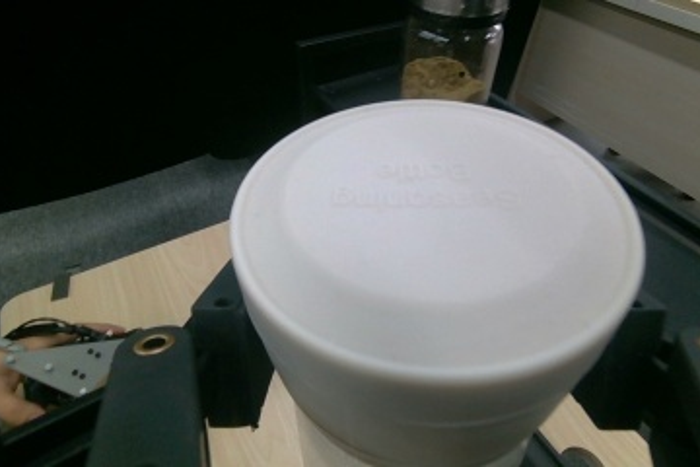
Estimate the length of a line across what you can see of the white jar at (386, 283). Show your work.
Physical span ≈ 5.5 cm
Opposite edges: (240, 283), (640, 283)
Apparent span = 640 − 240 = 400 px
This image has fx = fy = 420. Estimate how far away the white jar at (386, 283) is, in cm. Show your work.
Distance from the camera = focal length × physical span / apparent span = 420 × 5.5 / 400 = 5.8 cm
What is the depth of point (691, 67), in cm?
166.8
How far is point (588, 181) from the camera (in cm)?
7.0
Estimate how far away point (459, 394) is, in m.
0.051
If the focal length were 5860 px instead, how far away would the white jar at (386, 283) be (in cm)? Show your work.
Distance from the camera = focal length × physical span / apparent span = 5860 × 5.5 / 400 = 80.6 cm
